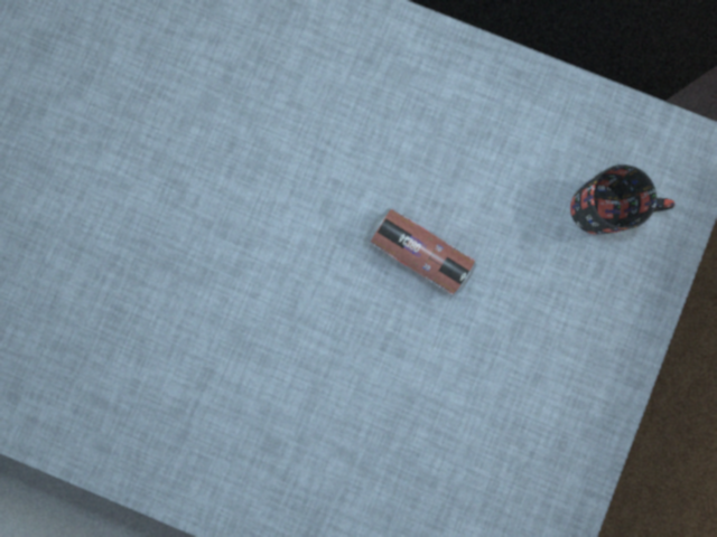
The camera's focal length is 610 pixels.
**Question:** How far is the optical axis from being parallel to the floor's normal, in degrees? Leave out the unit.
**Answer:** 4

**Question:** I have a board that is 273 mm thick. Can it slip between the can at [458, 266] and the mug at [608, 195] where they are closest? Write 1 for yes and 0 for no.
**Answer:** 0

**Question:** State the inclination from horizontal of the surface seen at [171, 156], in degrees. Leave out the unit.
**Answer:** 0

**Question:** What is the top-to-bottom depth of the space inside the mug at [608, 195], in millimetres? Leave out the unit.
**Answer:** 84

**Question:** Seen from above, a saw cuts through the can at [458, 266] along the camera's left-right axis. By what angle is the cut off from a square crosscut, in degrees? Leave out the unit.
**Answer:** 54

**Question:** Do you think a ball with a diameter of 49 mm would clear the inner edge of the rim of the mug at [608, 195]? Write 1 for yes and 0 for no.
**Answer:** 1

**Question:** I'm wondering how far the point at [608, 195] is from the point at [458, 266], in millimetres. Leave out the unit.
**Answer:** 235

